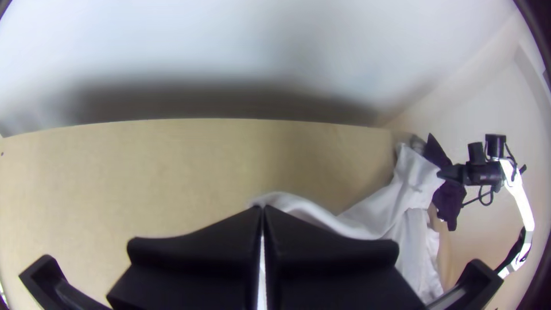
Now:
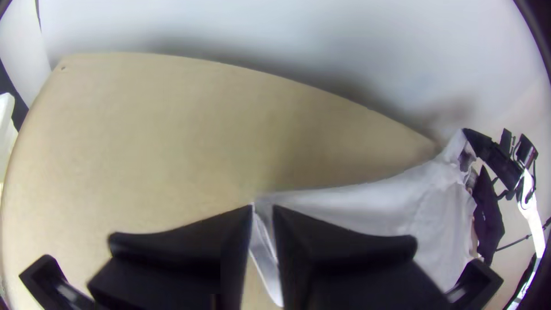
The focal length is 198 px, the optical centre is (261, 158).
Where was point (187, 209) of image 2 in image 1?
[115, 263]
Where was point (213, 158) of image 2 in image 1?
[121, 219]
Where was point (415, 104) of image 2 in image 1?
[344, 86]
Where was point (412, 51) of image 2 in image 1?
[330, 36]
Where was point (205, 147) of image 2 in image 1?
[113, 212]
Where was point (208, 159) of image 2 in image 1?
[117, 221]
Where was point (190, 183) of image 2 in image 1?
[111, 243]
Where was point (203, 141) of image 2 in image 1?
[111, 206]
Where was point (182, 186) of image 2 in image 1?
[106, 246]
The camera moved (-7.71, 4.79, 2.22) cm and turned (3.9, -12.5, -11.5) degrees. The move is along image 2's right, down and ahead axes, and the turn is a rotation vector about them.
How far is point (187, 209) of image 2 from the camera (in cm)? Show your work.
In image 1: (115, 263)
Lens distortion: too large to triangulate
Depth by eye ~ 13.7 cm
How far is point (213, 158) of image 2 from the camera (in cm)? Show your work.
In image 1: (121, 219)
Lens distortion: too large to triangulate
Depth by eye ~ 16.0 cm
